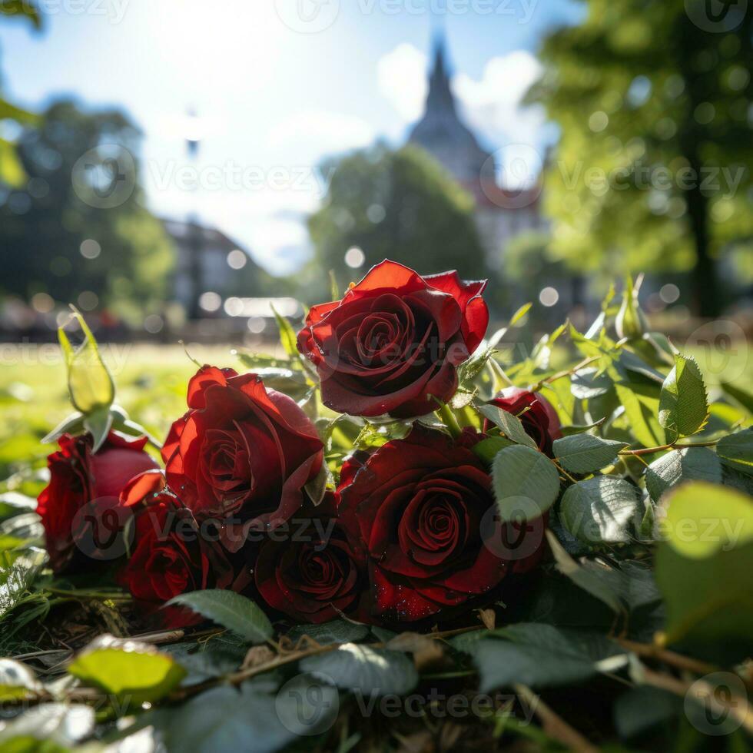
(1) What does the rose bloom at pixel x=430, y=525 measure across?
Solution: 79 mm
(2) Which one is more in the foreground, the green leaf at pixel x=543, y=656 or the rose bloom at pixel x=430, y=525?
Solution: The green leaf
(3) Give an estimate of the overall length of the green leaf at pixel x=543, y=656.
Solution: 55 mm
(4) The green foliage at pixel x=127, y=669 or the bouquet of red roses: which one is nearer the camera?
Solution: The green foliage
